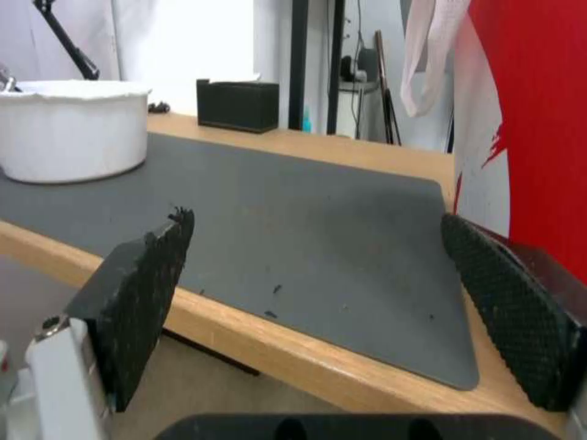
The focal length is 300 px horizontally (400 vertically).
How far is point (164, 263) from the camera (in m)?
0.108
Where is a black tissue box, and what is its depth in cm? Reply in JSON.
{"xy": [237, 106], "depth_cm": 79.9}
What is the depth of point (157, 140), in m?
0.675
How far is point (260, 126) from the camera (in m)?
0.800
